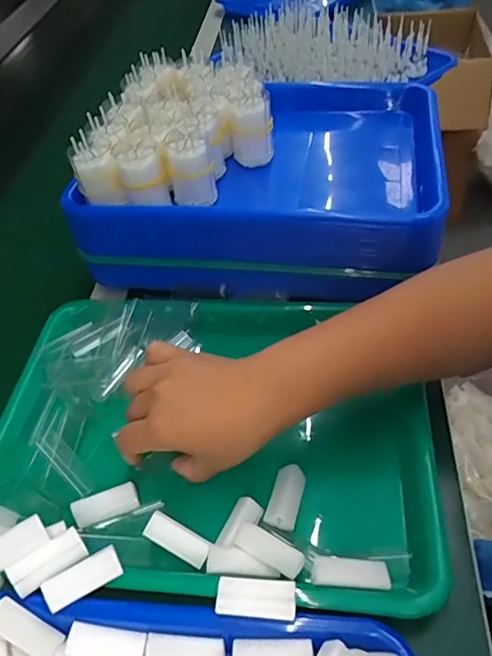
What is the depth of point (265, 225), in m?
0.474
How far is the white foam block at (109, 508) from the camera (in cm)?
37.7
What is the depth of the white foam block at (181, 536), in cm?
34.6
